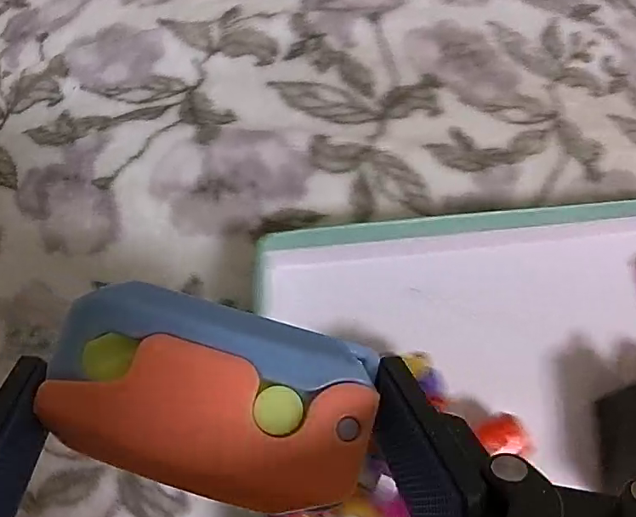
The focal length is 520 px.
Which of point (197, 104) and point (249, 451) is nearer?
point (249, 451)

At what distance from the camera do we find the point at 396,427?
10.2 cm

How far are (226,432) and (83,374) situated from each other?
1.24 inches

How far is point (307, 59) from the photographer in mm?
282

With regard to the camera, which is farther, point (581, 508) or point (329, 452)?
point (329, 452)

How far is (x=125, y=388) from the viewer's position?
0.097 m

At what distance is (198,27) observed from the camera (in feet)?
0.911

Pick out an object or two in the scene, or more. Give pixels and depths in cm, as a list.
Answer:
- floral bedspread [122, 121]: 25.5 cm

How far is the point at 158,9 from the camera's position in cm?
29.5

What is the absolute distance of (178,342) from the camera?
0.336 ft

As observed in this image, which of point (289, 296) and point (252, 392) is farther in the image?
point (289, 296)

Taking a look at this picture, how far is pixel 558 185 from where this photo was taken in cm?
26.3

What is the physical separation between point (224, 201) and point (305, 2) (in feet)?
0.489

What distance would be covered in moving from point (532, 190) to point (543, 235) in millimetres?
32

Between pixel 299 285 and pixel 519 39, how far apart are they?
0.219m

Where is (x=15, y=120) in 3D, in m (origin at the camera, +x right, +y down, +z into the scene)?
(-0.169, -0.079, 0.252)

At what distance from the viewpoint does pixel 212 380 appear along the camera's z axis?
100 mm

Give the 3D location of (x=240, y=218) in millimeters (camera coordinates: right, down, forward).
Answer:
(-36, -18, 243)
